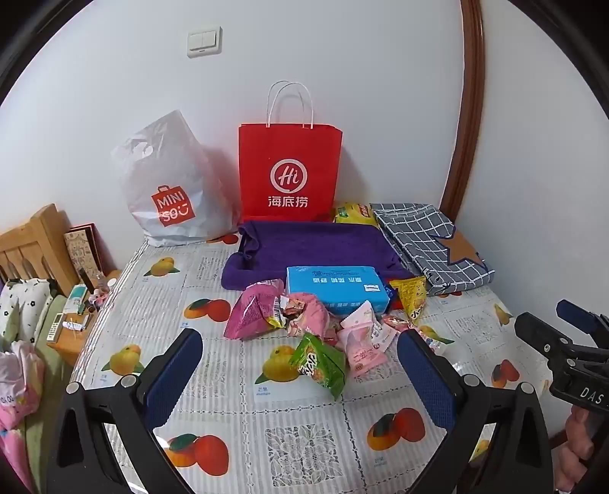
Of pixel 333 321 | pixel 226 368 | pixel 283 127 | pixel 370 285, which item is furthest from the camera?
pixel 283 127

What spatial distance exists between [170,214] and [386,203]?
63.4cm

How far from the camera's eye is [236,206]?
636 millimetres

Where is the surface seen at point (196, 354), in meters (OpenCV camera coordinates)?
(-0.049, 0.043, 0.097)

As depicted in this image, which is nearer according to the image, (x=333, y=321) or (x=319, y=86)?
(x=333, y=321)

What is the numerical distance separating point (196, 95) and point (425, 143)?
68.3 cm

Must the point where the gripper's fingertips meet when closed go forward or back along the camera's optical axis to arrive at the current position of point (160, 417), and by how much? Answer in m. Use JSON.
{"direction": "back", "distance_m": 0.071}

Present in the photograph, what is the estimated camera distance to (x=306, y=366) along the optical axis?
0.883 feet

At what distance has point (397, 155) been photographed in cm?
61.5

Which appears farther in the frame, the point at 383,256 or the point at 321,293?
the point at 383,256

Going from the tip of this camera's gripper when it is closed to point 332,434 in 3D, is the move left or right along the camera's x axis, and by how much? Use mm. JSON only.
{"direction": "right", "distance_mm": 38}

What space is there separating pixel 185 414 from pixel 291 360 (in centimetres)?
16.1

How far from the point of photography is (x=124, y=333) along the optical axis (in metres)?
0.30

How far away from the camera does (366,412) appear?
0.804 feet

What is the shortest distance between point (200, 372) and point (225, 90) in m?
0.61

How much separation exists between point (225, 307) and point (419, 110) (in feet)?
2.43

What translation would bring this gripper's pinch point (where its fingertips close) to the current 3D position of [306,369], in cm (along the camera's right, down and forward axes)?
(0.7, 9.6, 13.9)

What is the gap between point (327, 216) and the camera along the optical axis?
1.917 ft

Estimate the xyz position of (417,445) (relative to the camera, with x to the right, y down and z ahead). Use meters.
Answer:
(0.146, 0.228, 0.198)

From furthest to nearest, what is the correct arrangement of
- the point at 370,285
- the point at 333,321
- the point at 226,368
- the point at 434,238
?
the point at 434,238 → the point at 370,285 → the point at 333,321 → the point at 226,368

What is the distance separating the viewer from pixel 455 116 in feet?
1.74

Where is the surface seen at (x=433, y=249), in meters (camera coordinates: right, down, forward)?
(0.352, -0.040, 0.546)

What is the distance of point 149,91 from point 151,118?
0.272 ft

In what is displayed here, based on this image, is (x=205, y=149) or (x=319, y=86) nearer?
(x=319, y=86)

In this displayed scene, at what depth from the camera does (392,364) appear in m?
0.30

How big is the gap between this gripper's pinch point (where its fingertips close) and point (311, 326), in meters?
0.14

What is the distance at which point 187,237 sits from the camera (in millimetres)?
524
